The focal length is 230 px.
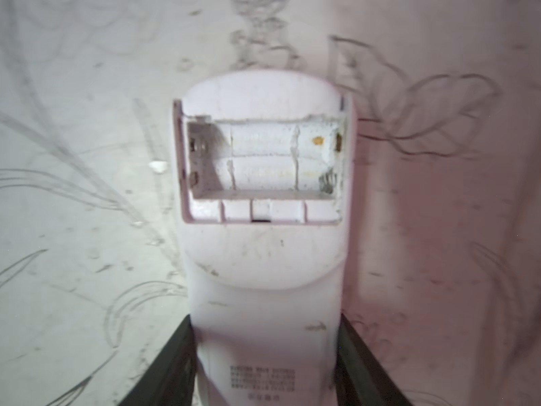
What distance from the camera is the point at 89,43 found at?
0.08 metres

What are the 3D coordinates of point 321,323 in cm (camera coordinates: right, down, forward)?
(1.7, 3.7, 7.7)

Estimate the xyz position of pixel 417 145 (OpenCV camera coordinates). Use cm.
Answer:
(5.8, -2.1, 9.1)

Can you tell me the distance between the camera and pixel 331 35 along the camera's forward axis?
3.23 inches

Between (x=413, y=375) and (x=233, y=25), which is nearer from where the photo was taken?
(x=233, y=25)

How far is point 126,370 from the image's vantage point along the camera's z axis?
0.11m

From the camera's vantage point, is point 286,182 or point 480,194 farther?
point 480,194

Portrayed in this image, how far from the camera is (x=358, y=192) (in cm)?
9.4

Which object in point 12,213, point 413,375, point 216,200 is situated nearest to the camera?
point 216,200

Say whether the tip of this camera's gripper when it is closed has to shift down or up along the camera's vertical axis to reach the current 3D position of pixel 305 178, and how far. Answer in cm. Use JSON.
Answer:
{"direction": "up", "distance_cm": 5.6}

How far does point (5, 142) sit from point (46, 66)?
0.03 m

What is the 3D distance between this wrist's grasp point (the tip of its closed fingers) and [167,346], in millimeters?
36

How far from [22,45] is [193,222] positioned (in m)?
0.09

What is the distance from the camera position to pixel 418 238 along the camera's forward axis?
9.9 cm

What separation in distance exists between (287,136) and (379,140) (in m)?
0.04

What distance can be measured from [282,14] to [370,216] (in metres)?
0.08

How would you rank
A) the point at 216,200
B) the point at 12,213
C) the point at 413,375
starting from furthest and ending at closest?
the point at 413,375
the point at 12,213
the point at 216,200

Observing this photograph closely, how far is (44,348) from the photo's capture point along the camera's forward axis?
4.13 inches

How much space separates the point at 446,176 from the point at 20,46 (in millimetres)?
169

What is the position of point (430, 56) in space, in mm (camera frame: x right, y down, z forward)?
(59, -50, 85)

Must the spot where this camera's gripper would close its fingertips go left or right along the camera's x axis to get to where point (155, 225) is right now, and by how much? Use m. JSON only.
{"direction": "left", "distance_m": 0.044}

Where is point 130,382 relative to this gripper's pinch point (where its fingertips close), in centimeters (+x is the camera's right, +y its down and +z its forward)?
(-6.3, 3.3, 1.4)

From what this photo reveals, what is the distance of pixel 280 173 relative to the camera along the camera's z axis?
2.89 inches

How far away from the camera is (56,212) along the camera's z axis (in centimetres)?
9.2

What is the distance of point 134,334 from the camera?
10.5 cm

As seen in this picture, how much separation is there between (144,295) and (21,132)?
78 millimetres
